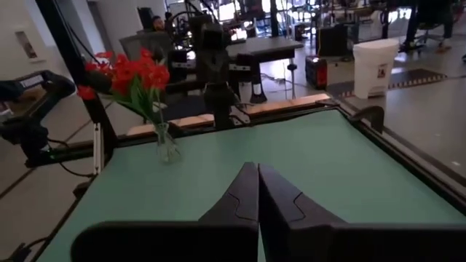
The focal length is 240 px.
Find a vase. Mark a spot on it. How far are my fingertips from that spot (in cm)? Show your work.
Where the fingertips would meet: at (257, 172), depth ≈ 10.9 cm
Vase: at (169, 153), depth ≈ 63.4 cm
Ahead = object depth - fingertip depth = 63.4 - 10.9 = 52.5 cm
Right of the fingertips ≈ -18.5 cm
Down from the fingertips ≈ 4.0 cm
Total distance = sqrt(ahead^2 + right^2 + down^2) = sqrt(52.5^2 + (-18.5)^2 + 4.0^2) = 55.8 cm
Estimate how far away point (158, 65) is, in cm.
46.0
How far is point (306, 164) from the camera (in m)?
0.543
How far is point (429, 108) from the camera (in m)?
2.476
